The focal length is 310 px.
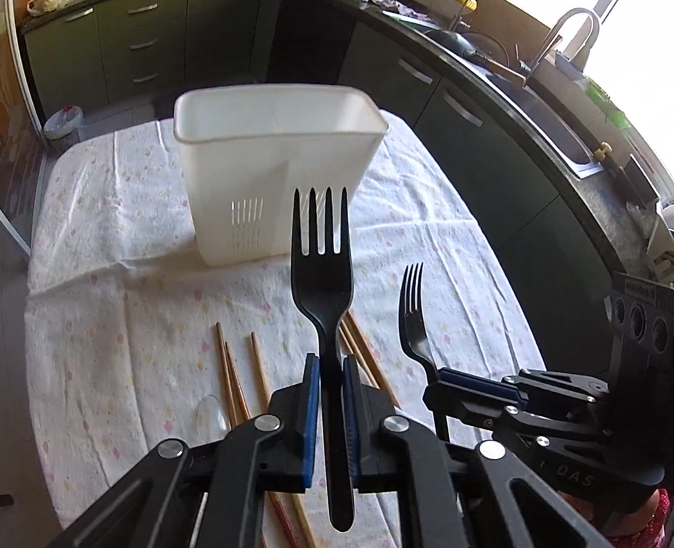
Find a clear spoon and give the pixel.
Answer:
(211, 415)

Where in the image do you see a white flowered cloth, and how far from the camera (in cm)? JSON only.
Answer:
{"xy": [141, 322], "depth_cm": 24.0}

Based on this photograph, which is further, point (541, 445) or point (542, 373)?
point (542, 373)

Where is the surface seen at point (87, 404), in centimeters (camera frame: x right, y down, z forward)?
(-21.9, 11.2, 18.7)

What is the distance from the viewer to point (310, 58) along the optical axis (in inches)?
41.33

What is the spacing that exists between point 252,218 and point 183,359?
134 mm

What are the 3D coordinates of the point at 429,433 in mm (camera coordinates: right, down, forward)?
(25, 42, 73)

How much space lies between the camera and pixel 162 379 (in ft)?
0.730

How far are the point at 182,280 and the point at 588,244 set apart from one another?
27.64 inches

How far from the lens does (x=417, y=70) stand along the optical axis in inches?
26.84

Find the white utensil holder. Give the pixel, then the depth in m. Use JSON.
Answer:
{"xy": [277, 171], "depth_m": 0.198}

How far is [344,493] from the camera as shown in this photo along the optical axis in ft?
0.297

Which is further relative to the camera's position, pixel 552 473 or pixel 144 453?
pixel 144 453

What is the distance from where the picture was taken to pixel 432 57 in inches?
24.50

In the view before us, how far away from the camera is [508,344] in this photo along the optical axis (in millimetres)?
339

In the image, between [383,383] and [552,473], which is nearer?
[552,473]

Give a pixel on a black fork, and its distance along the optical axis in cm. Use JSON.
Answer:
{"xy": [324, 271], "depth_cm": 13.2}

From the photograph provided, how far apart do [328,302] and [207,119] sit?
16.4 centimetres

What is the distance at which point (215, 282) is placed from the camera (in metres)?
0.275

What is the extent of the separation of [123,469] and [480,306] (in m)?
0.416

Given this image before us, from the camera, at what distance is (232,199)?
20.8cm
